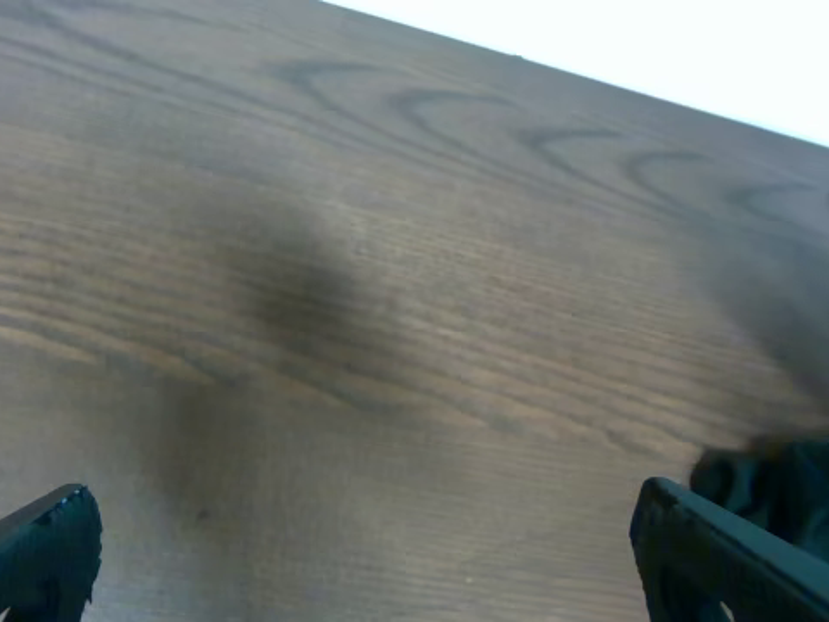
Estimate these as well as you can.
L/R of the black fabric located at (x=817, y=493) w.r.t. gripper: right
fingers to the black fabric forward along the gripper's pointing direction: 202 millimeters
